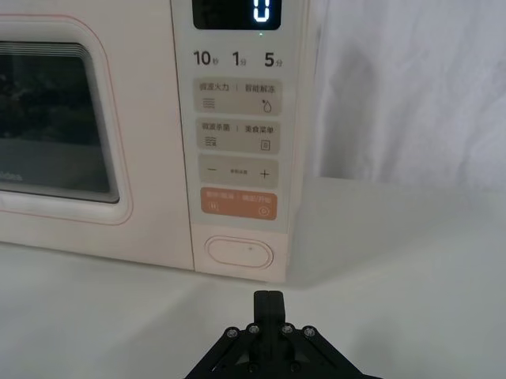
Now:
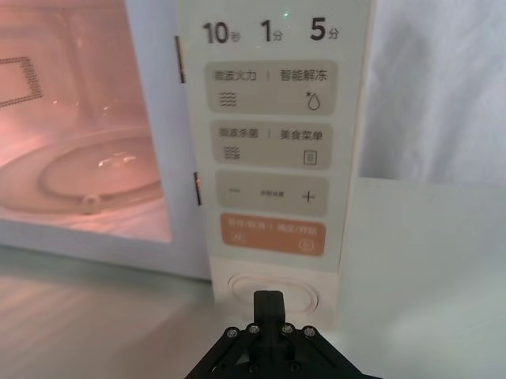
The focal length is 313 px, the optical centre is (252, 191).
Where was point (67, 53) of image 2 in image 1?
hidden
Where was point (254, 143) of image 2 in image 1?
[227, 134]
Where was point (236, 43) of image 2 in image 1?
[216, 65]
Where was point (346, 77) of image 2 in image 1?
[288, 91]
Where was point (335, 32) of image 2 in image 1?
[280, 62]
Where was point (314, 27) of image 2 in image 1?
[266, 58]
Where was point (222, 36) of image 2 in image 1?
[206, 60]
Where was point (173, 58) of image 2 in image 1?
[171, 73]
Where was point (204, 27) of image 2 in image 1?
[194, 53]
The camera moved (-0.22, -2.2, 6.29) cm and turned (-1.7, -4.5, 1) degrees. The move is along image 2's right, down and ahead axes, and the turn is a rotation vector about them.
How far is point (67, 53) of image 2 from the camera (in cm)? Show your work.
Same point in image 1: hidden, so can't triangulate
Depth by eye ≈ 45.0 cm
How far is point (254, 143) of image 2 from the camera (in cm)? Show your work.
Same point in image 1: (227, 134)
Lens distortion: small
With the camera's turn undone = (227, 134) rotated by (1.7, 4.5, -1) degrees = (250, 125)
Disparity in y = 125 − 143 = -18 px
Pixels from centre = 125 − 191 = -66 px
Depth = (focal length × move down − pixels from centre × move ahead) ÷ disparity = (313 × (-2.2) − (-66) × 6.29) ÷ (-18) = (-688.6 − (-415.14)) ÷ (-18) = -273.46 ÷ (-18) = 15.2 cm
